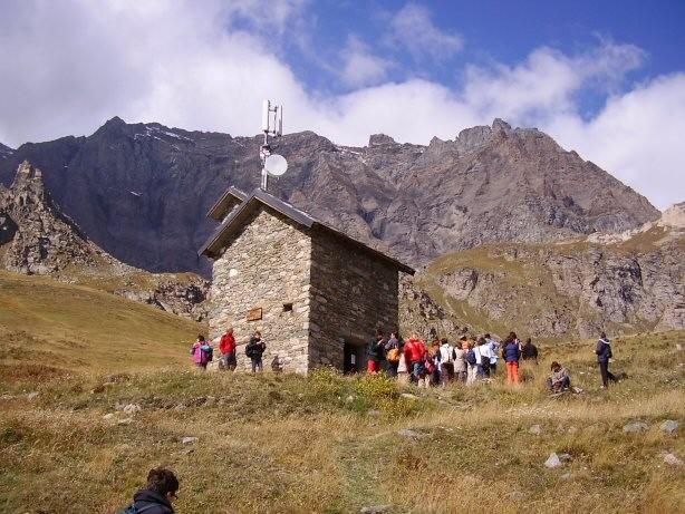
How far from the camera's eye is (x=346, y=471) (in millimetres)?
14648

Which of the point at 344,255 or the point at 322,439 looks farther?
the point at 344,255

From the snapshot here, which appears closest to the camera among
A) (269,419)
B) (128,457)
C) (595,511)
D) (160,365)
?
(595,511)

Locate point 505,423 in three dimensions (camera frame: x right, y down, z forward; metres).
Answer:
(3.64, 3.71, 17.70)

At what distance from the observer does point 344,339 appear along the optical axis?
1069 inches

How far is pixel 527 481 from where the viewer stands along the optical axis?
14000mm

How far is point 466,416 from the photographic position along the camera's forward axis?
1886 centimetres

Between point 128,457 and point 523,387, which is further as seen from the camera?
point 523,387

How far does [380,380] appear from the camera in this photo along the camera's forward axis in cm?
2202

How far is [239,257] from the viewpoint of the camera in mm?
29375

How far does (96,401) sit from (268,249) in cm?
917

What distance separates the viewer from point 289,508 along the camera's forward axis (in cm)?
1223

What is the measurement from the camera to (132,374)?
24.5m

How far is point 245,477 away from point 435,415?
24.5 ft

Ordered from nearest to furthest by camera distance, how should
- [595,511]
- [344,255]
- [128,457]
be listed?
1. [595,511]
2. [128,457]
3. [344,255]

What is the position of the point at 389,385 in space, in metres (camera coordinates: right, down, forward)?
(1.30, 3.52, 21.80)

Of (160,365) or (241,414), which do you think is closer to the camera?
(241,414)

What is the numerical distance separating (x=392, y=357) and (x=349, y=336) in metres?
2.09

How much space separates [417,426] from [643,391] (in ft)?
25.5

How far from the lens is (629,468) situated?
1443 centimetres

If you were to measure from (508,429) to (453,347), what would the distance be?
31.2 feet

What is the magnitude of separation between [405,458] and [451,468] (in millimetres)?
896

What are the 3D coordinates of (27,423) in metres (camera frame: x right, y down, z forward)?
(-6.25, 3.29, 15.73)
